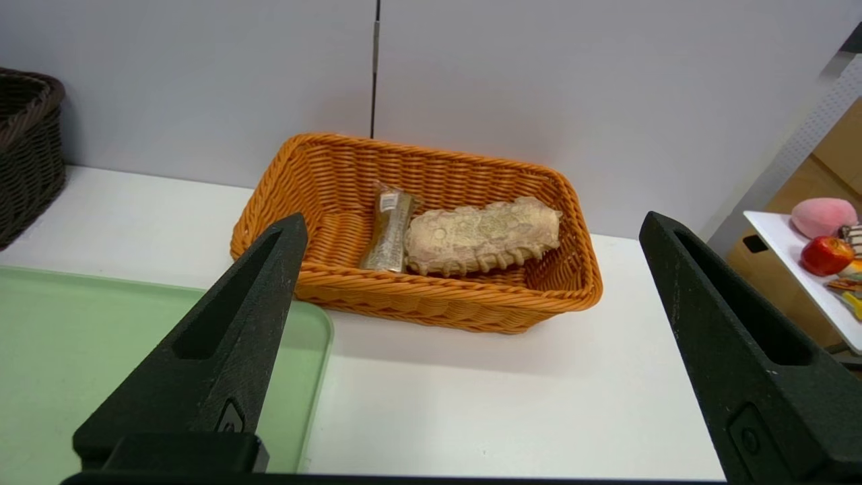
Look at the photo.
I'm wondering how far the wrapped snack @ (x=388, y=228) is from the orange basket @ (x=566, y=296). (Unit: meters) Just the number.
0.173

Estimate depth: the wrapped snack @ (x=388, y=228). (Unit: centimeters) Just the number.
41.4

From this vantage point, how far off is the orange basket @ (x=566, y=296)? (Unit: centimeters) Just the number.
33.5

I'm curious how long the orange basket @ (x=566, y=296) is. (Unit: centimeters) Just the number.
29.6

